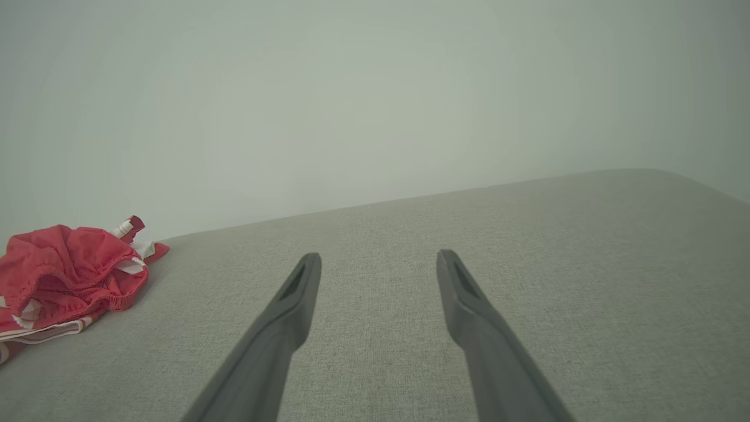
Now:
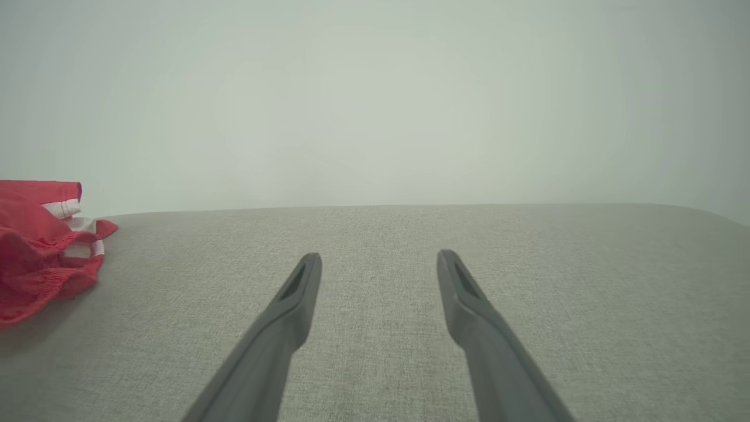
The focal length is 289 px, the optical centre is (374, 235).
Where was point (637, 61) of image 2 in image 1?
[578, 52]
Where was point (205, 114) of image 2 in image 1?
[222, 146]
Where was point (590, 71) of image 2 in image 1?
[540, 66]
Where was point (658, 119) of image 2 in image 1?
[605, 97]
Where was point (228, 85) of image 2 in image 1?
[239, 119]
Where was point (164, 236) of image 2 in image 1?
[211, 248]
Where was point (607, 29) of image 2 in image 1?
[548, 30]
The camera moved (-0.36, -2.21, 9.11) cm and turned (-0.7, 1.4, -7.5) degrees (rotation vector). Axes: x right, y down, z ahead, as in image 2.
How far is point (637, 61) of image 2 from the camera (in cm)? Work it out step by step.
Match in image 1: (578, 52)
Lens distortion: too large to triangulate
Estimated depth ≈ 40.8 cm
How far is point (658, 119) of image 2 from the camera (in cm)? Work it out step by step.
Match in image 1: (605, 97)
Lens distortion: too large to triangulate
Estimated depth ≈ 43.4 cm
